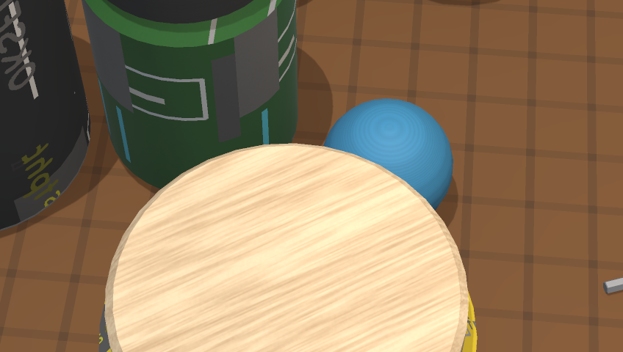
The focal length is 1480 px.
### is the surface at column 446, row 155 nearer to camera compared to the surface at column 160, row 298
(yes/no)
No

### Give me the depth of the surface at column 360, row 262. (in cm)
Close to 32.9 centimetres.

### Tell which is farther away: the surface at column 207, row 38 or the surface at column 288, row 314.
The surface at column 207, row 38 is the farther one.

